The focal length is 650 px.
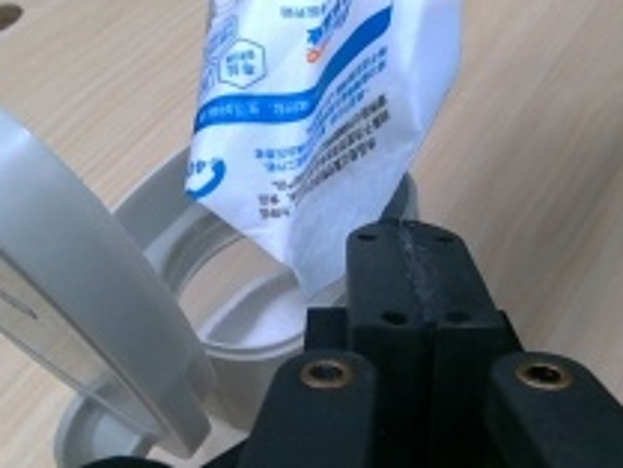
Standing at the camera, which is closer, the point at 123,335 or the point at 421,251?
the point at 123,335

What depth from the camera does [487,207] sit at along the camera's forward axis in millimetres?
299

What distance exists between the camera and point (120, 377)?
94 millimetres

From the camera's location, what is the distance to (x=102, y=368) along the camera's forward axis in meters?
0.096

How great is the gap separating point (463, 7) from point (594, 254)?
0.222 m

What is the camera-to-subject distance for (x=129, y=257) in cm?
8.7

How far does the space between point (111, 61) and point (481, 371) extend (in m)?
0.414

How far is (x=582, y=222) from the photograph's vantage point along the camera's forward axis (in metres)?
0.283

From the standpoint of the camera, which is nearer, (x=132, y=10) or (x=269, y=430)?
(x=269, y=430)

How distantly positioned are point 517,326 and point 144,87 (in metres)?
0.280

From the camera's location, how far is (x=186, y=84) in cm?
41.2

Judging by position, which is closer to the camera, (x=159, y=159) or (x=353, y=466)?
(x=353, y=466)

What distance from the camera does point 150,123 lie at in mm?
390

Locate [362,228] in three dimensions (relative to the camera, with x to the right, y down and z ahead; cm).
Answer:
(1.0, -0.1, 13.1)

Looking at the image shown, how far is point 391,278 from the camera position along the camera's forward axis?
0.327 feet

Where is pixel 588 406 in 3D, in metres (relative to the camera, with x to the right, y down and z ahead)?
(0.030, 0.019, 0.067)

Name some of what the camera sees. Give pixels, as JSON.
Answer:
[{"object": "pouch", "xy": [323, 84]}]
